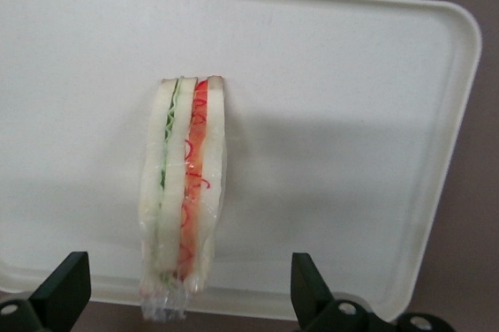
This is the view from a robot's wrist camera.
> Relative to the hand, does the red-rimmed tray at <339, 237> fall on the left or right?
not in frame
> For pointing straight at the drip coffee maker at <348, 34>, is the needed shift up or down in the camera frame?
no drip coffee maker in this image
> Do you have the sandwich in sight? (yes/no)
yes
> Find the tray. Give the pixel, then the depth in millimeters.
<358, 108>, 258 mm
